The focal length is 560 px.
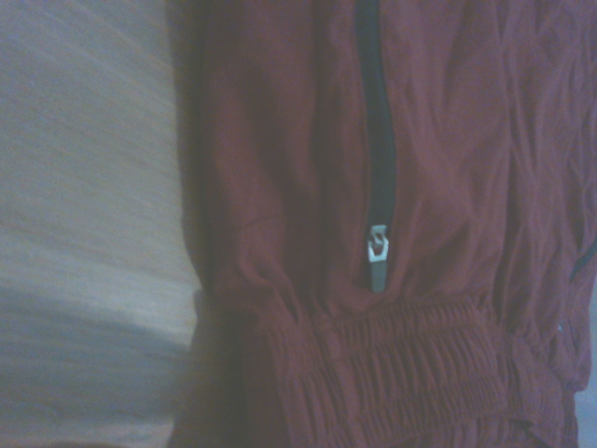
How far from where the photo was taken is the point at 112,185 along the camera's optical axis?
0.134 metres

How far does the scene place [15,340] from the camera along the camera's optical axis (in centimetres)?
11.9

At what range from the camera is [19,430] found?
120 mm

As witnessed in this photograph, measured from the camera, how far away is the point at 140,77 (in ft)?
0.455

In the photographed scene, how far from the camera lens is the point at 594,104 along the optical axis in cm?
40.4

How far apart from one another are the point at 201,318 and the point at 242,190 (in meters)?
0.037

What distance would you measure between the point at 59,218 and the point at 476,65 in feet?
0.553

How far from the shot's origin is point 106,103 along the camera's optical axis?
5.21 inches

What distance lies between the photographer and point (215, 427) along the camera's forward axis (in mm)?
162

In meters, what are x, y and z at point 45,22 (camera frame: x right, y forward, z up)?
(-0.053, 0.121, 0.044)

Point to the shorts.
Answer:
[438, 187]

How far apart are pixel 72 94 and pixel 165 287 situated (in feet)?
0.170

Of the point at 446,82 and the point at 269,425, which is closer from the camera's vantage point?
the point at 269,425

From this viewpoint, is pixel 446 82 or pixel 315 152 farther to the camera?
pixel 446 82

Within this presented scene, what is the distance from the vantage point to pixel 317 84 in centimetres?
15.3

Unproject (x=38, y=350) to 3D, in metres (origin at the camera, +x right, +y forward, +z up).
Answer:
(-0.055, 0.123, -0.026)

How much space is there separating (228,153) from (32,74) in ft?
0.164
